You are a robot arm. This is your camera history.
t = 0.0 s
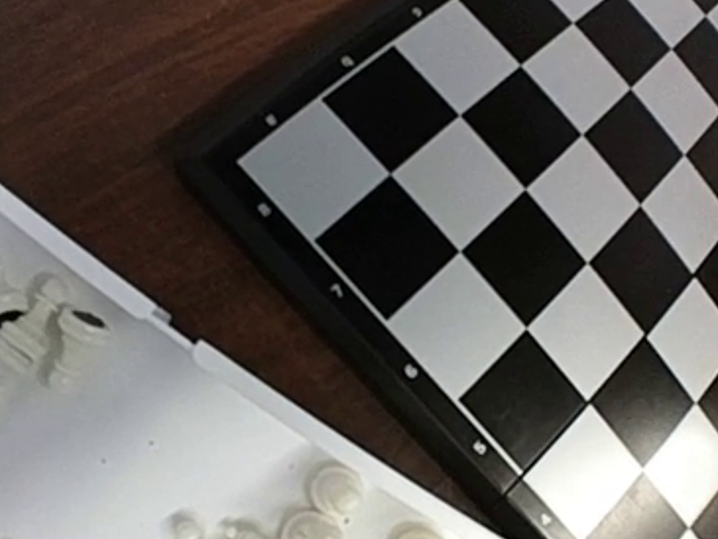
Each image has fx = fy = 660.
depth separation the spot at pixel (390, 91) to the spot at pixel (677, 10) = 0.03 m.
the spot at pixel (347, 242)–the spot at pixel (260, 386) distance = 0.05 m.
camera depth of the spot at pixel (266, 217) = 0.19 m.
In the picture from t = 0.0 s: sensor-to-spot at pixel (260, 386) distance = 0.16 m.
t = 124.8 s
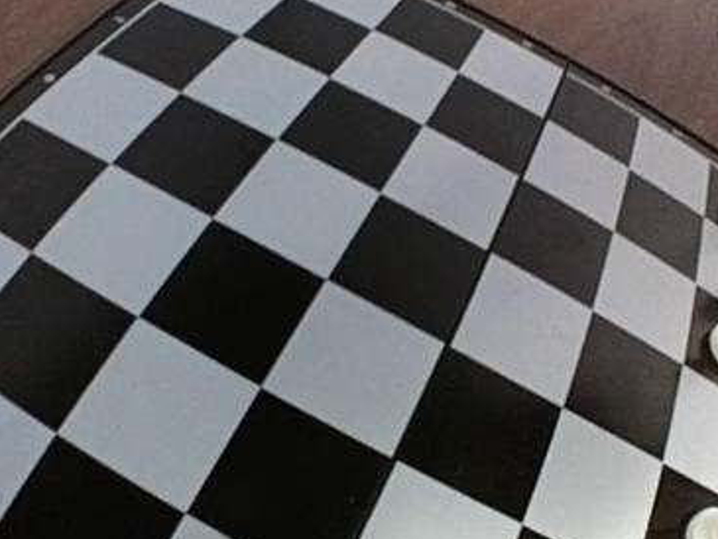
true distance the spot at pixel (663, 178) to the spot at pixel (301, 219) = 0.13 m.
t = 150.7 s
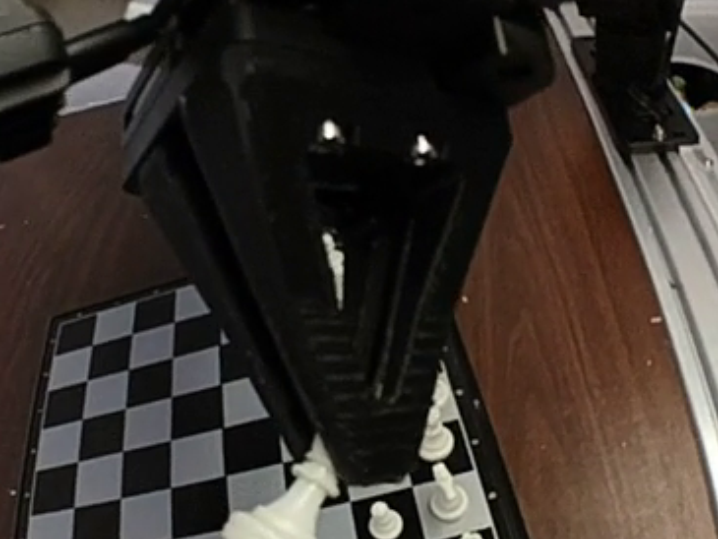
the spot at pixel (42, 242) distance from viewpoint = 0.57 m.
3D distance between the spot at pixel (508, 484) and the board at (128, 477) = 0.21 m.
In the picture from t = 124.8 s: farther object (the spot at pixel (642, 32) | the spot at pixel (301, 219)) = The spot at pixel (642, 32).
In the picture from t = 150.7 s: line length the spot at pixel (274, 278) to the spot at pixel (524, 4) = 0.07 m.
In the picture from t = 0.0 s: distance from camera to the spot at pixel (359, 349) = 0.19 m.
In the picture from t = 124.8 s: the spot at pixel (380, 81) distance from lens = 0.20 m.
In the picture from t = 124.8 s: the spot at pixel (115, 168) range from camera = 0.16 m.
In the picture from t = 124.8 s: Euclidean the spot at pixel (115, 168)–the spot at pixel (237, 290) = 0.05 m.
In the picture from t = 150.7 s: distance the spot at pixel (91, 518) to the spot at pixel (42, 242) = 0.32 m.
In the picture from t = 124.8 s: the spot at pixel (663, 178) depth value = 0.21 m.
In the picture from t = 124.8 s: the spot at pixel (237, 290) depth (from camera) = 0.15 m.
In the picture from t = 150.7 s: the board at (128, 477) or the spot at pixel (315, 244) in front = The spot at pixel (315, 244).
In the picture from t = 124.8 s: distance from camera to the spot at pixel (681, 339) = 0.17 m.
